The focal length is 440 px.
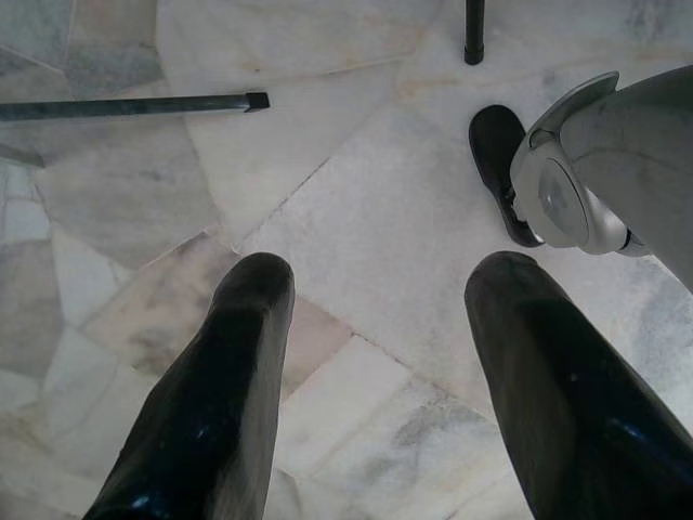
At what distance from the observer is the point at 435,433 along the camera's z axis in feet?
2.179

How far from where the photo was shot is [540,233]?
0.346m

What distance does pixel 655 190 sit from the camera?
15.7cm

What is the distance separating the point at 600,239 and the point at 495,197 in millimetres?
355

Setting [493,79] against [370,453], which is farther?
[370,453]

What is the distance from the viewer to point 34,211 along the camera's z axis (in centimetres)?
71.3

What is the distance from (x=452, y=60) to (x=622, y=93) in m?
0.410

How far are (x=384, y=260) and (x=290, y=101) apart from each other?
25.9 centimetres

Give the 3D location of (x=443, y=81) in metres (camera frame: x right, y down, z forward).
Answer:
(0.125, -0.233, 0.560)

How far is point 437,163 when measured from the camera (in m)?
0.583

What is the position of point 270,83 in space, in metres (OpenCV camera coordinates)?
(-0.108, -0.245, 0.597)

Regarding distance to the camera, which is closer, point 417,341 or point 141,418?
point 141,418

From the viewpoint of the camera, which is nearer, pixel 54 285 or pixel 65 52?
pixel 65 52

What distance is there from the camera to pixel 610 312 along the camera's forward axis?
1.910ft

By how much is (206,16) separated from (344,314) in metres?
0.464

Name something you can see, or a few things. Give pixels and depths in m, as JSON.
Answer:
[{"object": "marble floor", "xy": [357, 217], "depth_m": 0.616}]

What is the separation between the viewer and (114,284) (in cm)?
71.5

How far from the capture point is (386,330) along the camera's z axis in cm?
64.2
